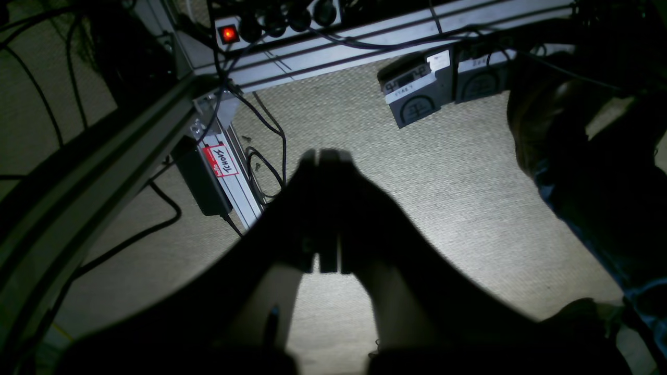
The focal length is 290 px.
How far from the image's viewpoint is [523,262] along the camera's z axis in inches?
36.16

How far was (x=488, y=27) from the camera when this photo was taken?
46.4cm

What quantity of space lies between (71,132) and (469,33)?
90.7 cm

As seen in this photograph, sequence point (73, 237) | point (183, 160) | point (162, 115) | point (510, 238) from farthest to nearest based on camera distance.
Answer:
point (510, 238), point (183, 160), point (162, 115), point (73, 237)

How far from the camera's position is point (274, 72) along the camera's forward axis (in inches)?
19.36

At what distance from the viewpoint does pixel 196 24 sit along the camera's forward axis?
456 millimetres

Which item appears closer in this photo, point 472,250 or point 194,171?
point 194,171

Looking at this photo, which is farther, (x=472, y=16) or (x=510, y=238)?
(x=510, y=238)

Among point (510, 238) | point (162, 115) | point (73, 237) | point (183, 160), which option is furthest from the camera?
point (510, 238)

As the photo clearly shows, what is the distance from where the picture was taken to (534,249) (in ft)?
2.898

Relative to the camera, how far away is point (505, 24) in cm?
46.2

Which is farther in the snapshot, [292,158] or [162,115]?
[292,158]

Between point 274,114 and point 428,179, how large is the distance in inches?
15.57

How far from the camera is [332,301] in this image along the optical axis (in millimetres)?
1028

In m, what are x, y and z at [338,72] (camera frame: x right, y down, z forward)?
(0.009, -0.221, 0.548)

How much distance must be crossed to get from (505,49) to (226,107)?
0.504 m

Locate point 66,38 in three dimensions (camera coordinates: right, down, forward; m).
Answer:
(-0.544, -0.304, 0.571)

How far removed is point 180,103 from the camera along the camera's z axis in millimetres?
420

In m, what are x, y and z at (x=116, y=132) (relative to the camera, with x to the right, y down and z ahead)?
(-0.231, -0.059, 0.302)

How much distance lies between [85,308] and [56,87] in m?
0.838

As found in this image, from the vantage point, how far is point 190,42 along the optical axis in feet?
1.499

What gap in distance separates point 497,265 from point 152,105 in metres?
1.014

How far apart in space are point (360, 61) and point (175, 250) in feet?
2.497
